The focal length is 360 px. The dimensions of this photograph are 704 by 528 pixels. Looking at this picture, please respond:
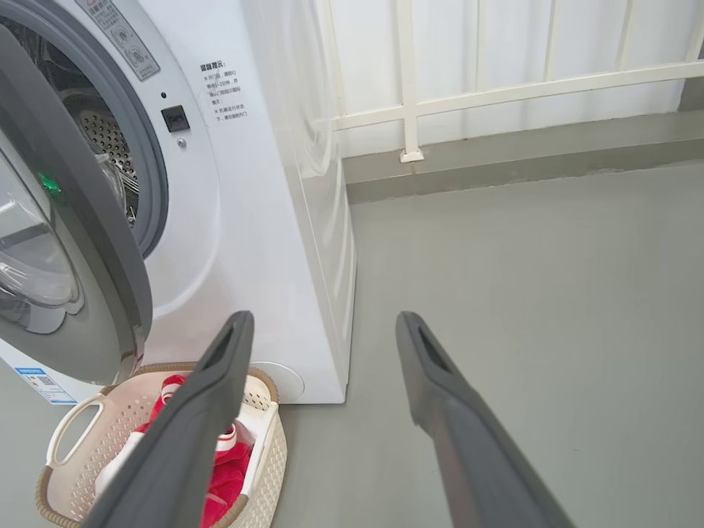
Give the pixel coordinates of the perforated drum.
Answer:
(102, 131)

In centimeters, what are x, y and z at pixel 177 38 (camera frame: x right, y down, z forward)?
(-14.4, -18.8, 28.0)

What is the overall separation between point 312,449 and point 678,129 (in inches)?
50.86

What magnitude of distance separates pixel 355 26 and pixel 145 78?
929 millimetres

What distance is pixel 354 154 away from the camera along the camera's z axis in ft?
4.135

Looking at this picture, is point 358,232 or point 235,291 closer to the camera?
point 235,291

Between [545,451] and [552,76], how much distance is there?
107.9cm

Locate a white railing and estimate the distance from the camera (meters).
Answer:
(505, 94), 1.105 meters

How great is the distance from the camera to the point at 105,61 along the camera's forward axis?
30.4 centimetres

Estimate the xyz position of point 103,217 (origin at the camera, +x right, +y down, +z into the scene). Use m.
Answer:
(-0.163, -0.031, 0.219)

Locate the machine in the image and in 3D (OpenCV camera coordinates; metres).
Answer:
(256, 257), at (-0.110, -0.007, 0.405)

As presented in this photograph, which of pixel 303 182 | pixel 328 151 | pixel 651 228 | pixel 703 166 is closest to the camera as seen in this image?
pixel 303 182

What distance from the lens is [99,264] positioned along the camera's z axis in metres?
0.229

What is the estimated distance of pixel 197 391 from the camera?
0.070 metres

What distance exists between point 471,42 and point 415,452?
1.104m

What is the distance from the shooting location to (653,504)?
0.423 m

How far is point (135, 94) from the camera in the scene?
1.062 feet

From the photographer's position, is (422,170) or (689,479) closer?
(689,479)

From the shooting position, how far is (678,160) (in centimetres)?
103.9

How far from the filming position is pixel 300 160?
41.1 cm
